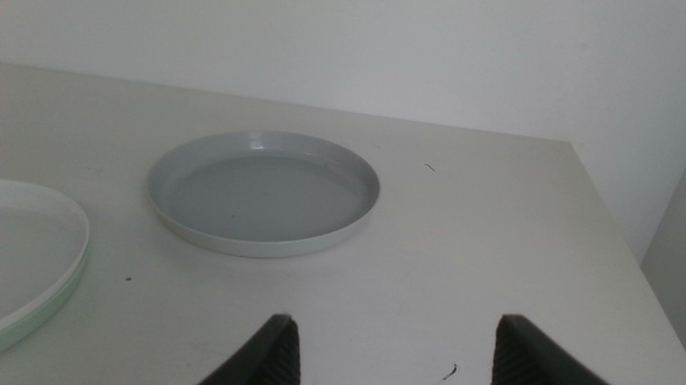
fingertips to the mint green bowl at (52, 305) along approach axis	16.9 cm
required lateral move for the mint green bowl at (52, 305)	left
